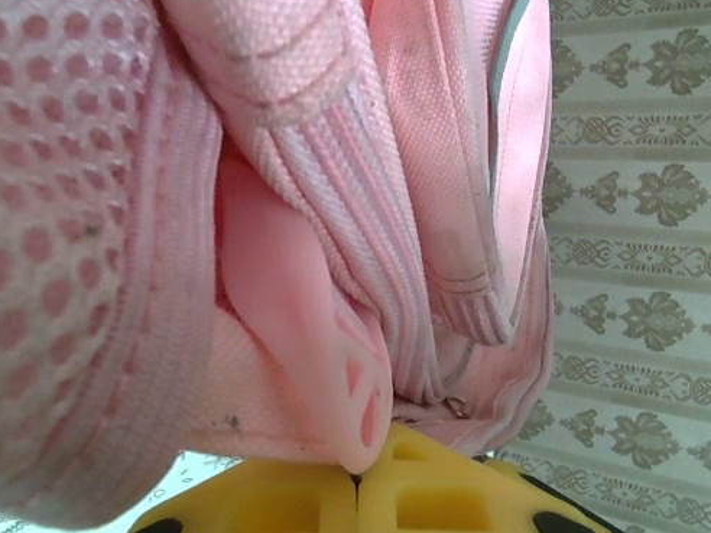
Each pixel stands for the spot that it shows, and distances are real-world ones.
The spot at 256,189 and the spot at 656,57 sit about 66.4 cm from each other.
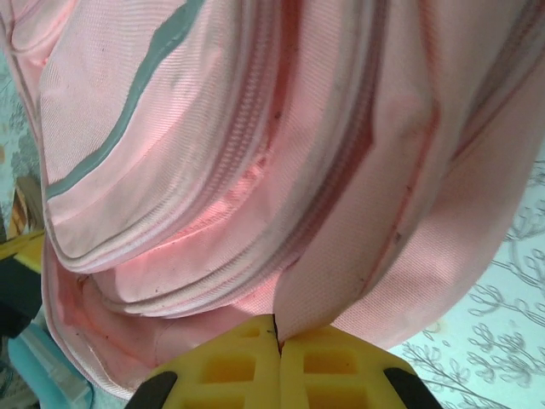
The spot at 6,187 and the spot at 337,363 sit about 64.5 cm from each other.
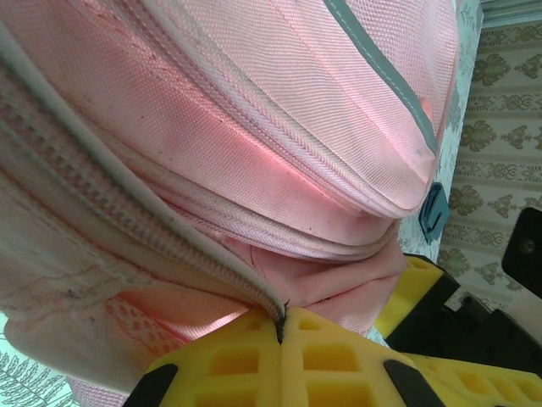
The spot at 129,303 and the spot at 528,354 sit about 18.0 cm from each other.
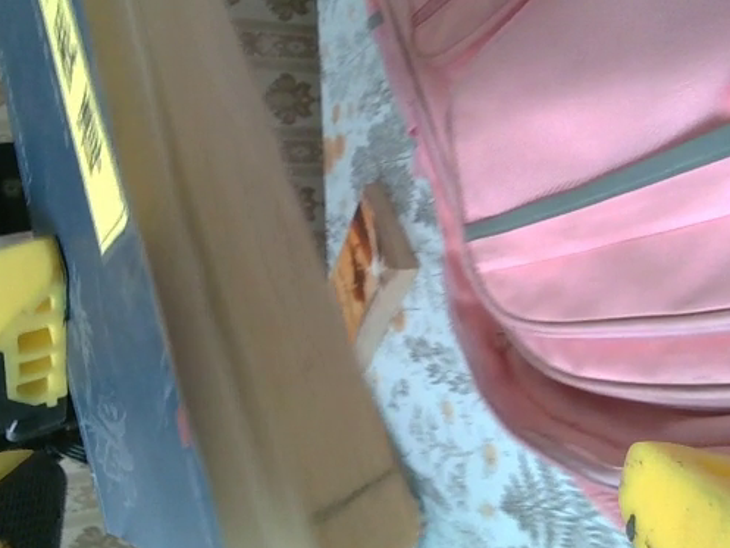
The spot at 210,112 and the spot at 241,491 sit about 7.1 cm from each other.
